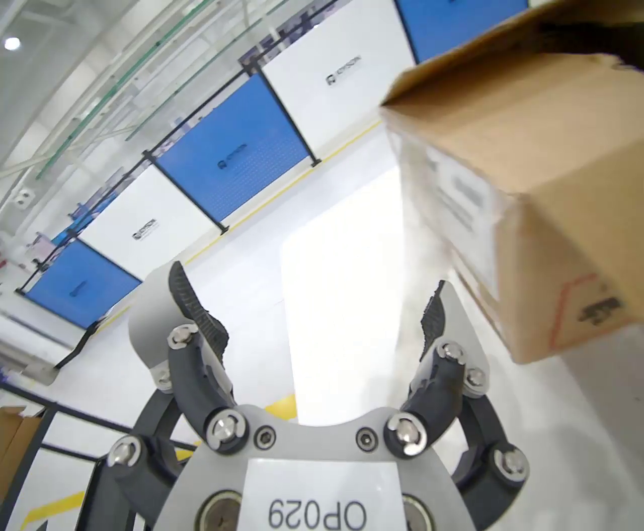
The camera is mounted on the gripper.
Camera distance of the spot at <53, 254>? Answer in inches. Estimated at 116.4 inches.
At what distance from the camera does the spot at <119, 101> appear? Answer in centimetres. It's roughly 581.5 centimetres from the lens.
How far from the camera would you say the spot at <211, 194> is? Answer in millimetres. 2872 millimetres, roughly.
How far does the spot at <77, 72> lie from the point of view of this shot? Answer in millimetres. Somewhere near 5309 millimetres.
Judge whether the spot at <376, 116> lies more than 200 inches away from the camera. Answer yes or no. No
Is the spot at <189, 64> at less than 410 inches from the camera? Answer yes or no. Yes
